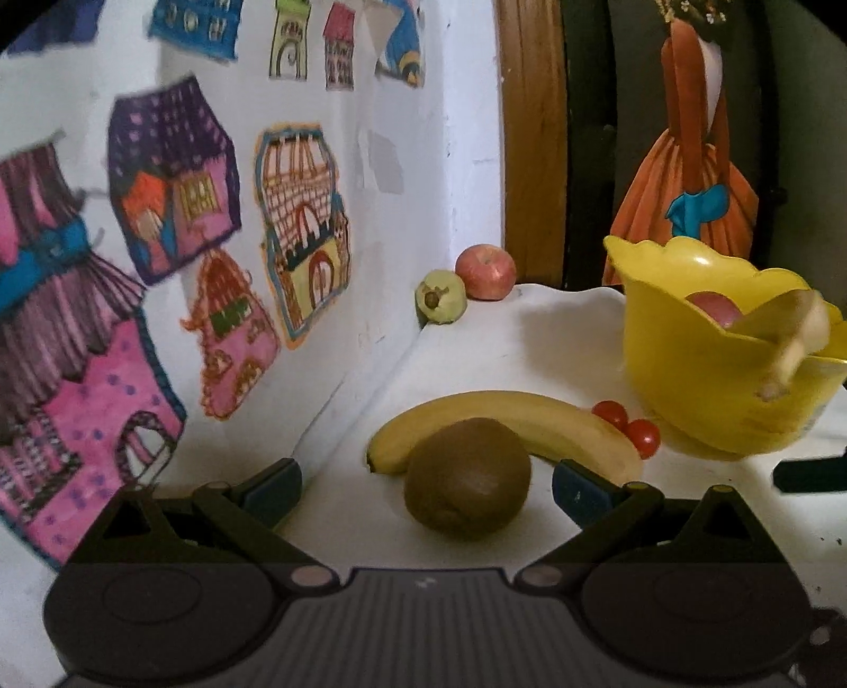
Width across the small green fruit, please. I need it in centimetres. 5.0
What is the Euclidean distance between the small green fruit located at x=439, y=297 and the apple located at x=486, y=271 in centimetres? 7.9
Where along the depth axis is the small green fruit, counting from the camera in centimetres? 36.0
